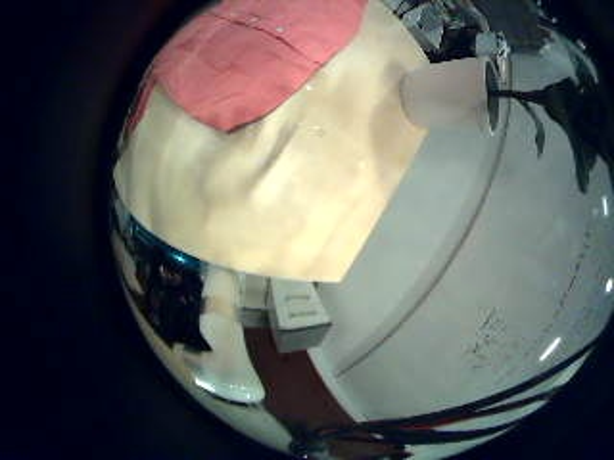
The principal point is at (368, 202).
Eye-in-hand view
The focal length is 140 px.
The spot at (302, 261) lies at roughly 32.8 cm from the camera.
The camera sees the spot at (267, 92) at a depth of 16.3 cm.
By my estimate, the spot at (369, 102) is 27.6 cm from the camera.
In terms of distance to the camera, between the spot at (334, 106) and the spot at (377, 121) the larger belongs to the spot at (377, 121).
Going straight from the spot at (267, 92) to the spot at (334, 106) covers 12.6 cm.
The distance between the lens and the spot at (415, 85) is 26.3 cm.
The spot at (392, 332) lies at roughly 65.4 cm from the camera.
